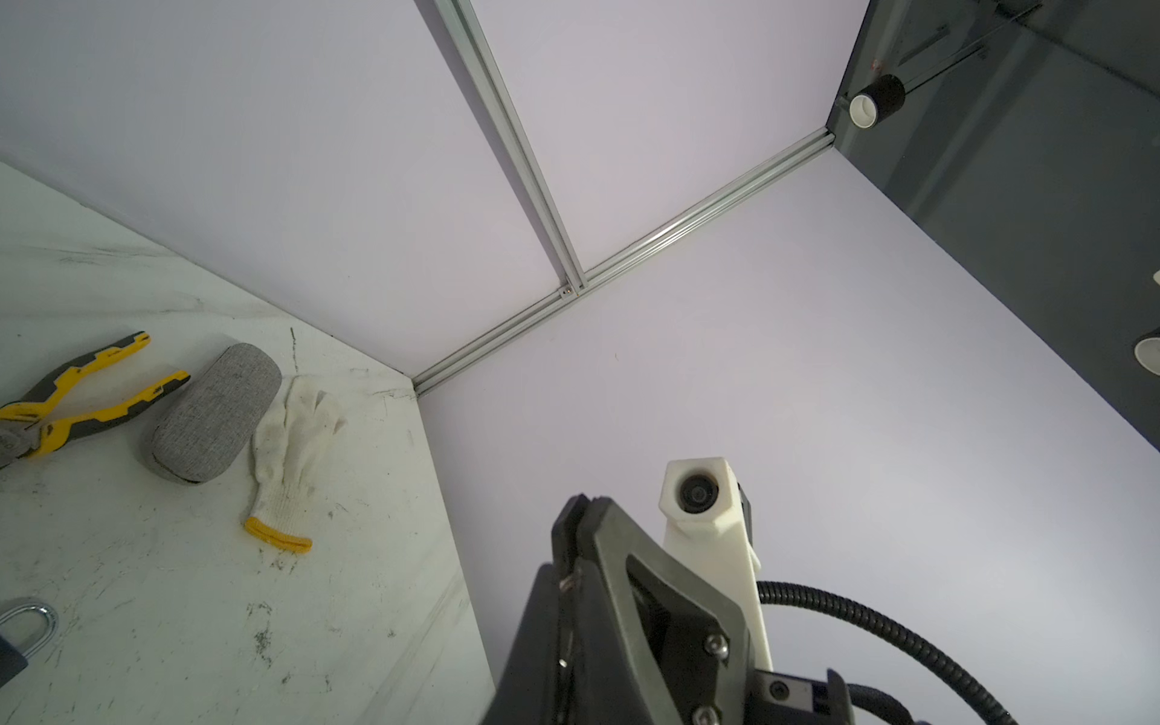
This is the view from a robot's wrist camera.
Prompt: How far does the camera sit from the grey fabric case at (207, 426) in cm?
Response: Roughly 34.5 cm.

Prompt: Report the depth value at the knitted white glove at (295, 431). In cm, please.
Response: Roughly 46.3 cm.

Prompt: Length of the straight line joining the grey fabric case at (207, 426) and the knitted white glove at (295, 431) in cm?
Response: Roughly 12.0 cm.

